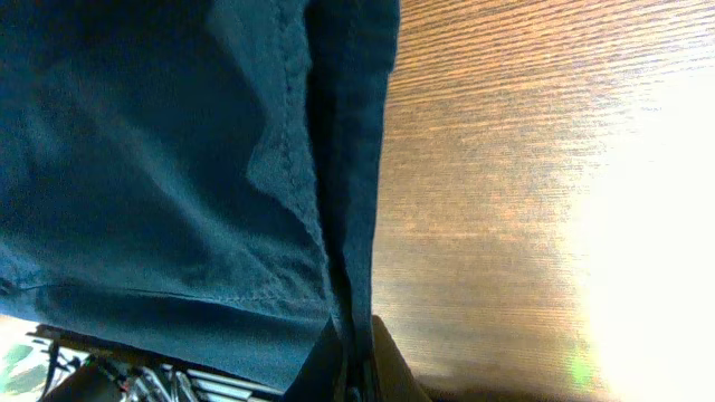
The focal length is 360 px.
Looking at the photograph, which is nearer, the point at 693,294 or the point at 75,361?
the point at 693,294

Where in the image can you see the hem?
[348,225]

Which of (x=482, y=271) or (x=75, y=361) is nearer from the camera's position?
(x=482, y=271)

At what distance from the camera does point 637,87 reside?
0.139 metres

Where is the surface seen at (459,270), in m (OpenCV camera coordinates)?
(0.061, 0.041, 0.210)

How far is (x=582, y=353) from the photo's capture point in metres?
0.205

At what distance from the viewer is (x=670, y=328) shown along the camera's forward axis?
0.584ft

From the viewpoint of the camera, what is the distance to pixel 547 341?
21.1 centimetres

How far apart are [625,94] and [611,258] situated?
0.259 feet

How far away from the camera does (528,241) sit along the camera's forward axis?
186mm

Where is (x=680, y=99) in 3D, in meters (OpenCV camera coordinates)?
(0.123, -0.038, 0.136)

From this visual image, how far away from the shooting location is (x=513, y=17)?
0.470ft

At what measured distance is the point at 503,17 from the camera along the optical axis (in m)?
0.144

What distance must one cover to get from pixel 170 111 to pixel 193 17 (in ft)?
0.160

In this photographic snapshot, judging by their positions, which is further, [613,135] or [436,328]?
[436,328]

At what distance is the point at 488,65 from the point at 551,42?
0.95 inches

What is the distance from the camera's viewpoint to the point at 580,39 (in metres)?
0.138

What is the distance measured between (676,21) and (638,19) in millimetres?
11
